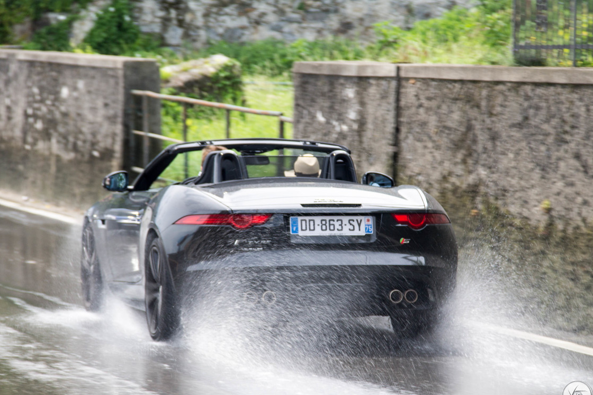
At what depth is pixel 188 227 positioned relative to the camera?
36.9 ft

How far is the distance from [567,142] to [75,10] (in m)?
32.6

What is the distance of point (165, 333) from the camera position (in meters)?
11.7

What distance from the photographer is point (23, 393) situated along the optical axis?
979 centimetres

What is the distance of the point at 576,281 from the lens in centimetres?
1454

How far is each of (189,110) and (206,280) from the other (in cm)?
1788

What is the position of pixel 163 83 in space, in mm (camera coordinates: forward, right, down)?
(35185, -2511, -2151)

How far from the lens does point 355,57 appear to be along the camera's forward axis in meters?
35.6

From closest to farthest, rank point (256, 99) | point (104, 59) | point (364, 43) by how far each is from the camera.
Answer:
point (104, 59)
point (256, 99)
point (364, 43)

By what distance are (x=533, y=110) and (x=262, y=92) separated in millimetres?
20306

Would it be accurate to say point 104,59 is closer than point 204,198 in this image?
No

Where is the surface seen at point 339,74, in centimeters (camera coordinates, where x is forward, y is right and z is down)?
(2046, 47, -134)

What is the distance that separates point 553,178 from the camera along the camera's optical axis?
50.5ft

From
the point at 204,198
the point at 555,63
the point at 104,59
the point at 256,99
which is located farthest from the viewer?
the point at 256,99

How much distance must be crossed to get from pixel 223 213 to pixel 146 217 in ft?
6.12

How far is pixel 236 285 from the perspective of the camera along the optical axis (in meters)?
10.9

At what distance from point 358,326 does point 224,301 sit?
245 centimetres

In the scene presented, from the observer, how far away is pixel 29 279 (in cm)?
1765

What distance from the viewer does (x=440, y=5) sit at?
143 ft

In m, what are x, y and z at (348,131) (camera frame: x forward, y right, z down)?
(20.26, 0.56, -0.72)

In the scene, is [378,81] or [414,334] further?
[378,81]

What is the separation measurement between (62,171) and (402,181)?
1243 centimetres

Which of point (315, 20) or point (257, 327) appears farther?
point (315, 20)
